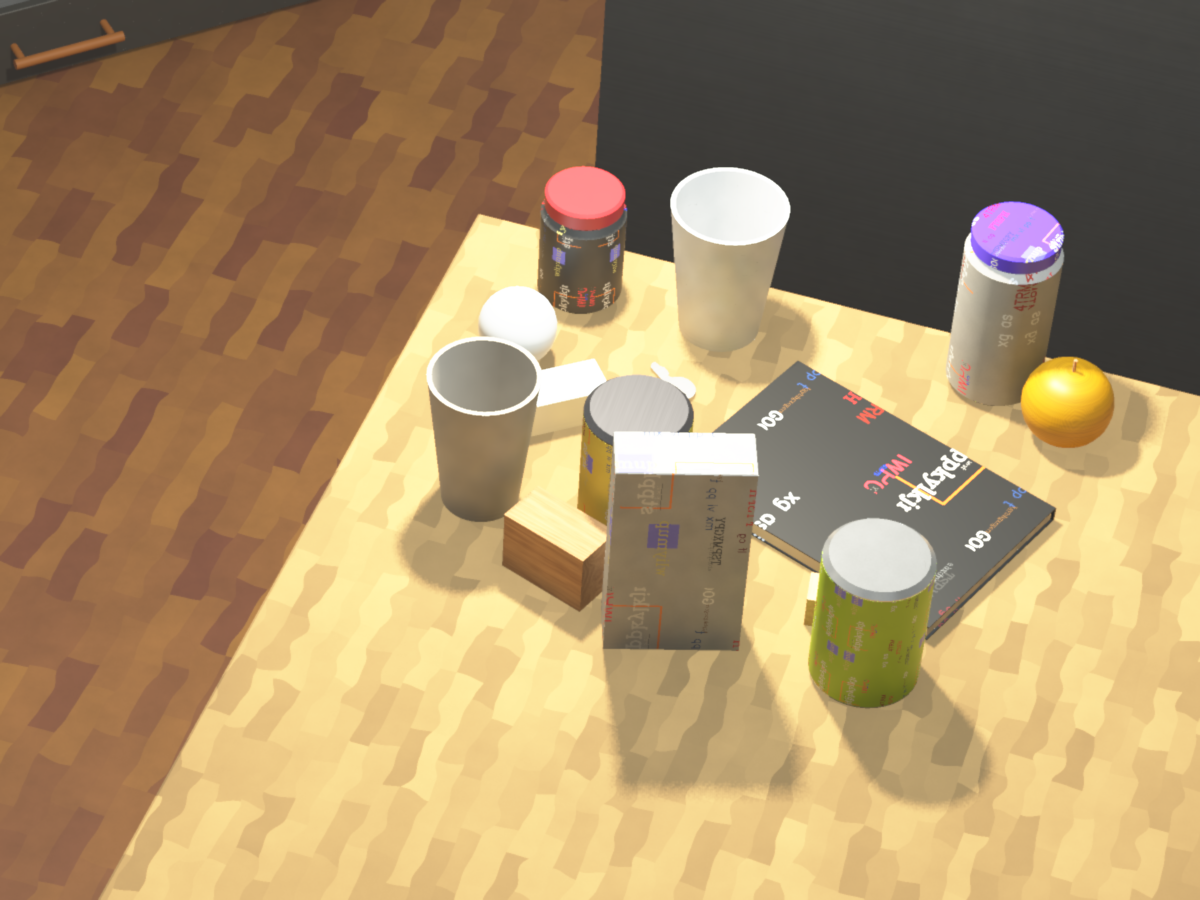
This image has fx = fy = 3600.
If I'm looking through this camera, how far away is the jar at (1004, 302)? Use m. Answer in JSON. -> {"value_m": 2.51}
What's the 3D distance the jar at (1004, 302) to the can at (871, 612)? Use m. Answer in JSON. -> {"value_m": 0.31}
Say whether the can at (871, 612) is located less than 5.2 meters from the camera that shot this. Answer in JSON. -> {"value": true}
